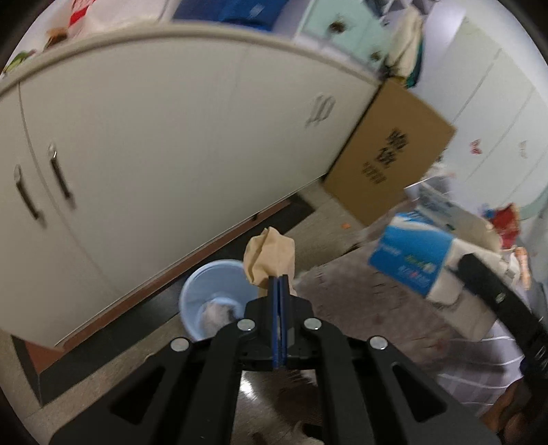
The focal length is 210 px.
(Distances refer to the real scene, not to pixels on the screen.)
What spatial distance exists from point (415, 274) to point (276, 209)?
3.247 feet

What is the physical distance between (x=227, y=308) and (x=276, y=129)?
60.2 cm

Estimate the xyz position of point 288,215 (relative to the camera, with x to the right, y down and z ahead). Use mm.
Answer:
(79, -35, 1114)

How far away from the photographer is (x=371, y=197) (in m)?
1.17

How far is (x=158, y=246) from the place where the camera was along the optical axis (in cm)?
54.7

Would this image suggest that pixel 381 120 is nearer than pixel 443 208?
No

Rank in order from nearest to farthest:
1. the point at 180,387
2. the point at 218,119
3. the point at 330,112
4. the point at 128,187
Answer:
the point at 180,387 < the point at 128,187 < the point at 218,119 < the point at 330,112

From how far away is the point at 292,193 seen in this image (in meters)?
1.14

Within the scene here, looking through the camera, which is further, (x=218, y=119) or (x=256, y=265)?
(x=218, y=119)

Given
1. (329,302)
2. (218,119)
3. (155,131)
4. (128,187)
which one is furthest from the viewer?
(329,302)

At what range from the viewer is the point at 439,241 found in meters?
0.12

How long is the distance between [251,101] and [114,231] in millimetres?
419

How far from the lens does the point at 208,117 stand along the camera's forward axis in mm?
363

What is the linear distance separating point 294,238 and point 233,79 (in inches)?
31.64

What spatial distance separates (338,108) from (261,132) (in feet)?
1.39

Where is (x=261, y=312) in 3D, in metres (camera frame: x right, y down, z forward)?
(-0.006, 0.041, 0.090)

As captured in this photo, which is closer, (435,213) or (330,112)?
(435,213)

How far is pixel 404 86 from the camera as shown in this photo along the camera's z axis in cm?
90.5

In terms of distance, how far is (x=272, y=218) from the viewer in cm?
106.8

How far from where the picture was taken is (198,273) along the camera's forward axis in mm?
515

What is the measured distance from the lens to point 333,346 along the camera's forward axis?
6.3cm

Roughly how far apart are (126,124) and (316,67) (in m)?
0.48

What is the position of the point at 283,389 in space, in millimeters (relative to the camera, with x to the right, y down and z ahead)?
(33, 605, 589)
